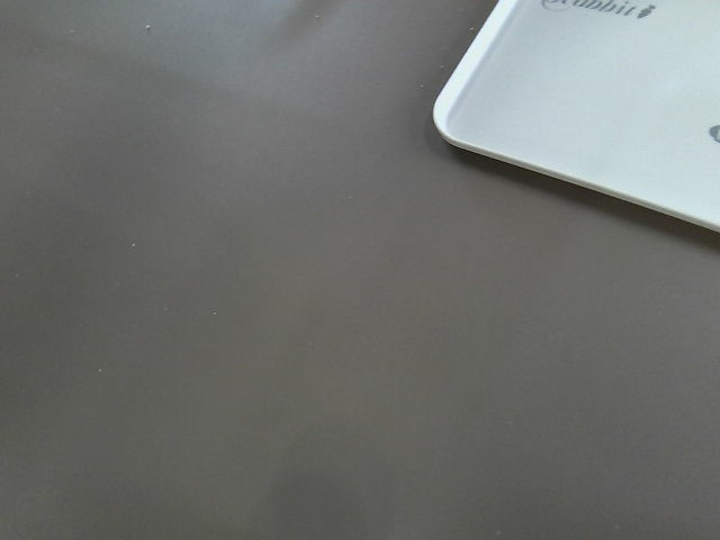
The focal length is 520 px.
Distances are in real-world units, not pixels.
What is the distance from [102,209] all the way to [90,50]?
9.03 inches

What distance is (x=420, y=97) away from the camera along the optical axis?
1.443ft

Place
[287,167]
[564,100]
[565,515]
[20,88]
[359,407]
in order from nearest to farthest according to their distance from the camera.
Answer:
[565,515]
[359,407]
[564,100]
[287,167]
[20,88]

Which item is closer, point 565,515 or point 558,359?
point 565,515

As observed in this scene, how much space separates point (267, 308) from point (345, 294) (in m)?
0.062

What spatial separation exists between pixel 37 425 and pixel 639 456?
1.371ft

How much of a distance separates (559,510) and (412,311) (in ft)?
0.487

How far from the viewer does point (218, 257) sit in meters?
0.421

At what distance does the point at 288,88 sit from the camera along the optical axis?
482 millimetres

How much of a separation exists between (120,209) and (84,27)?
0.283m

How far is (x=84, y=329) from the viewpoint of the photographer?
0.423m

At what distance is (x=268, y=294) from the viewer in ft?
1.298

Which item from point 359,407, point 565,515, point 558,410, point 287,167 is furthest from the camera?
point 287,167

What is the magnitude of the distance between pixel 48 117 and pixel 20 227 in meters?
0.135

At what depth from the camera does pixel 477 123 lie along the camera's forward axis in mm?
412

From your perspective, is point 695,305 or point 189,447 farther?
point 189,447

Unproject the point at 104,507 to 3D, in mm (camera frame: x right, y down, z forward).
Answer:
(-177, 165, 357)

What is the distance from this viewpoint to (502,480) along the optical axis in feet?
1.004

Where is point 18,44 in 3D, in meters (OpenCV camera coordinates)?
(-0.411, -0.269, 0.620)

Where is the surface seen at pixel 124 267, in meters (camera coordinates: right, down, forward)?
(-0.200, -0.001, 0.440)

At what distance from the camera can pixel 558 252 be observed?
35.5 centimetres

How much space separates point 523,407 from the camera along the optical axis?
32.0 cm

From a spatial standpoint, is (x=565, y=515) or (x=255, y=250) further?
(x=255, y=250)
